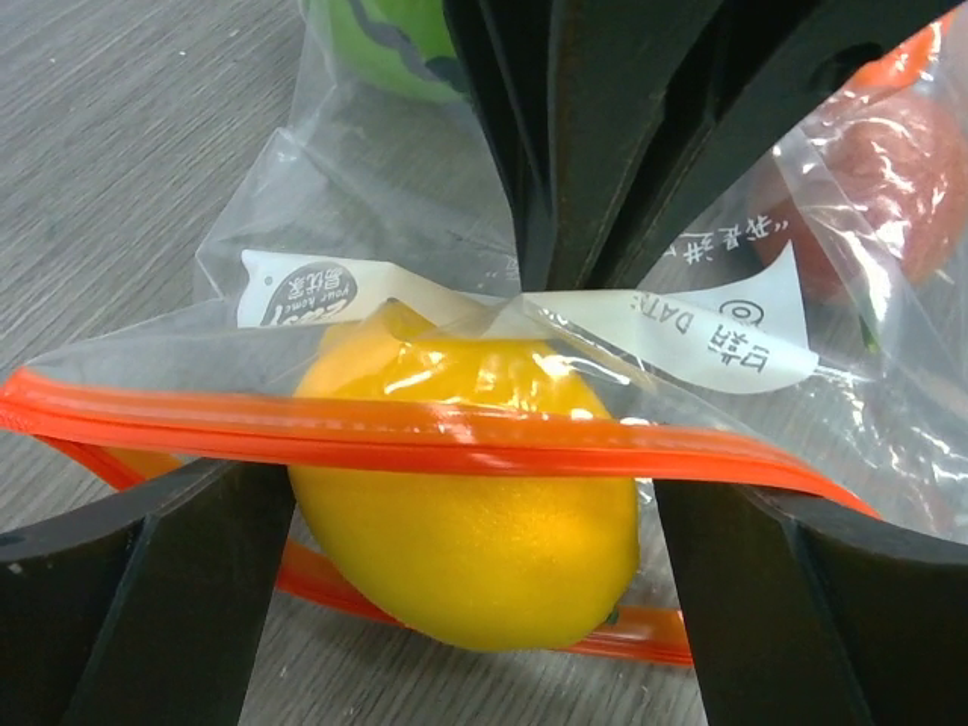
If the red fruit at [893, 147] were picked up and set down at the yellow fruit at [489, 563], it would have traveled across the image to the left.
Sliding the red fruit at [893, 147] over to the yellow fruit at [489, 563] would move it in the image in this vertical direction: down.
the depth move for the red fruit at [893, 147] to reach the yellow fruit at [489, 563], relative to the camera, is closer
